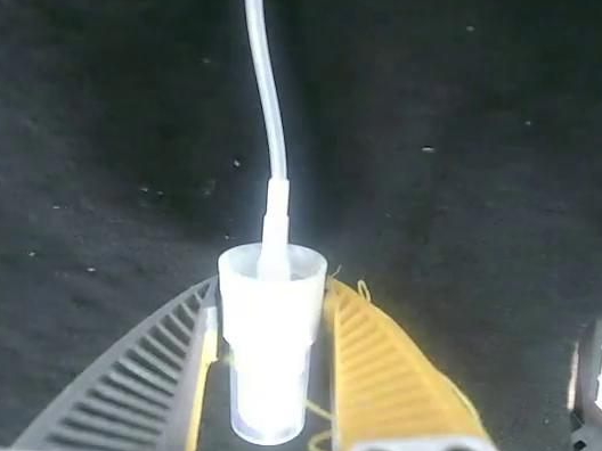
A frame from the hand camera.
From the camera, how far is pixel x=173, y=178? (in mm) Approximately 139 millimeters.
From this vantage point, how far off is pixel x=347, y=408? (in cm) Approximately 9.4 centimeters.
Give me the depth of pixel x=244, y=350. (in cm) Approximately 11.9 centimeters.
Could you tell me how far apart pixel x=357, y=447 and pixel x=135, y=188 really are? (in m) Approximately 0.090 meters.
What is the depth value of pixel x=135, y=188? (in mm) Approximately 139 millimeters.
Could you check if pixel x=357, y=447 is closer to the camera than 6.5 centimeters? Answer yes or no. No.
